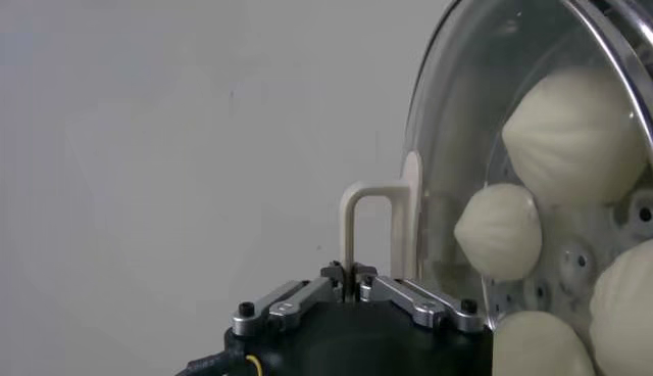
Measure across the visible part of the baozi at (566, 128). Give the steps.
Real size ≈ 7.3 cm
Opposite edges: (543, 79), (603, 204)
Size in the image = √((603 − 543)² + (204 − 79)²) = 139 px
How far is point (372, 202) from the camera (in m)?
0.503
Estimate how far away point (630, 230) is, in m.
0.167
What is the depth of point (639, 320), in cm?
12.1
